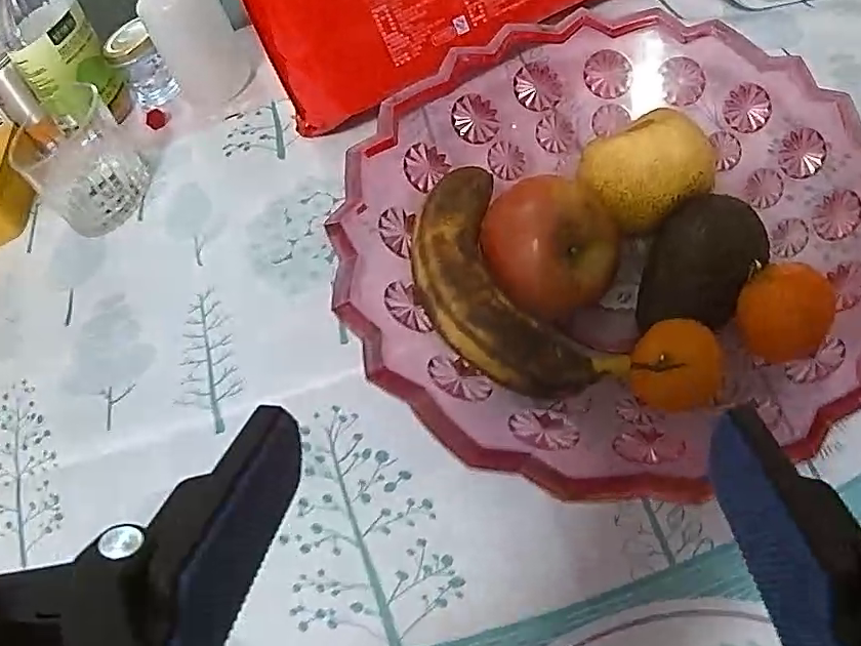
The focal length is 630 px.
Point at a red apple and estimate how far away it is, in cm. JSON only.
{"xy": [549, 238], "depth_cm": 27.8}
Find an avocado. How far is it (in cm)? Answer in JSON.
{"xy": [708, 243], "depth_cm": 27.4}
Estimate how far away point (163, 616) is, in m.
0.06
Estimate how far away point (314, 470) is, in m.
0.29
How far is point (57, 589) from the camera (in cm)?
6.2
